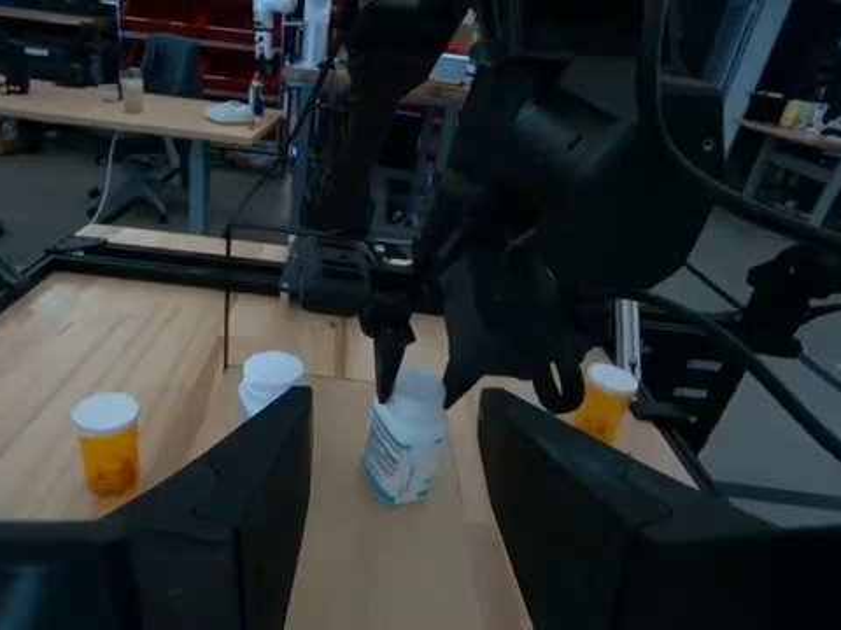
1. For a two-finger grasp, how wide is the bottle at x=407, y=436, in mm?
50 mm
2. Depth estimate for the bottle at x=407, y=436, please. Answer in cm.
36.0 cm
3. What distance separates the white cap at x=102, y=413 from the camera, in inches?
16.1 in
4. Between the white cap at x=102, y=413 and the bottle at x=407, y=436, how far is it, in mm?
221 mm
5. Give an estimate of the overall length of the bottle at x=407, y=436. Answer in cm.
9.3 cm
